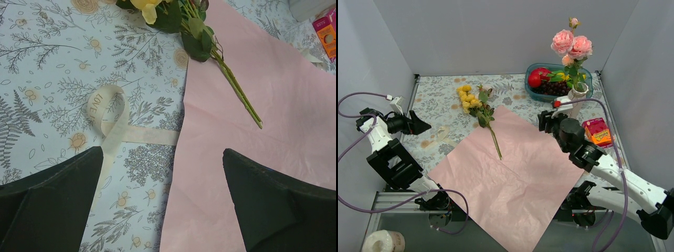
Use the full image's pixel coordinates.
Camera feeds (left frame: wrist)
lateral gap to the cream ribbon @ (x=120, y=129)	0.061 metres left
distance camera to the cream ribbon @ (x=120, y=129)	0.293 metres
